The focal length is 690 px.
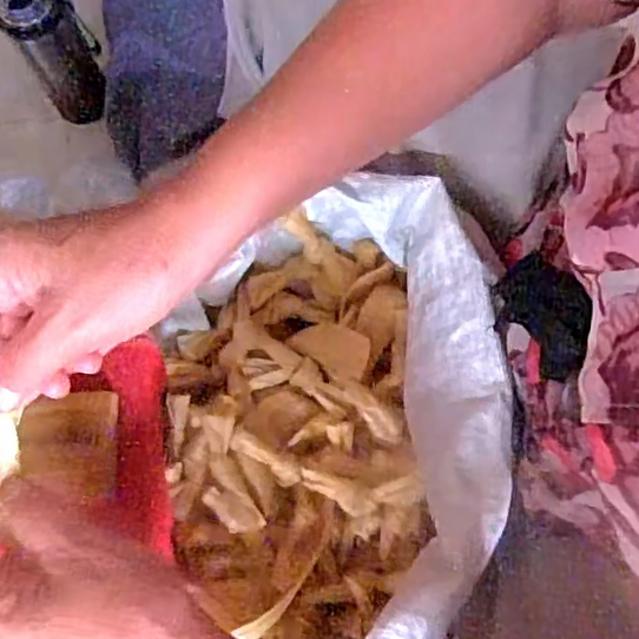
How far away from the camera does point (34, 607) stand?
0.28m

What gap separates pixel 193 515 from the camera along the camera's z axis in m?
0.45

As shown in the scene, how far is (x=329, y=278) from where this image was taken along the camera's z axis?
1.618 ft

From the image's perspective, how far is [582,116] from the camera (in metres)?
0.27

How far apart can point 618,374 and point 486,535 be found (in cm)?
17.0

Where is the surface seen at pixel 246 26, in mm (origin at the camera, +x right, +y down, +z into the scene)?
(-49, -197, 464)

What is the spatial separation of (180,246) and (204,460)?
0.697 feet

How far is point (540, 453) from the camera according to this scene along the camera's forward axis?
384mm

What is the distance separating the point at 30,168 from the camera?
3.030 feet

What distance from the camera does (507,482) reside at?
392 millimetres

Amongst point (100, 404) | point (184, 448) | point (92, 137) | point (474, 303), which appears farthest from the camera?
point (92, 137)

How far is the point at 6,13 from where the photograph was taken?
0.70 meters

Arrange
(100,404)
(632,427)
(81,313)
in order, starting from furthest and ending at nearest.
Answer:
(100,404), (81,313), (632,427)

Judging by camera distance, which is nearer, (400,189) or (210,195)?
(210,195)

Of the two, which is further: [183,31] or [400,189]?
[183,31]

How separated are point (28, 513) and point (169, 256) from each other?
0.13 meters

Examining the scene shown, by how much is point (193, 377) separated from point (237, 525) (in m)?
0.11

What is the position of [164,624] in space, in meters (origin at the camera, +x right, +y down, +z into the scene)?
(-0.061, 0.120, 0.273)

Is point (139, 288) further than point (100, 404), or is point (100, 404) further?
point (100, 404)

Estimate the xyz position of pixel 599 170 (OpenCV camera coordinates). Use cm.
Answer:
(10.5, -5.6, 25.8)

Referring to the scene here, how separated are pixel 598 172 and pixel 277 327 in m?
0.28

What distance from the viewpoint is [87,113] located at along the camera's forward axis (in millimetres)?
885

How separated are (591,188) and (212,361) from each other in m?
0.31
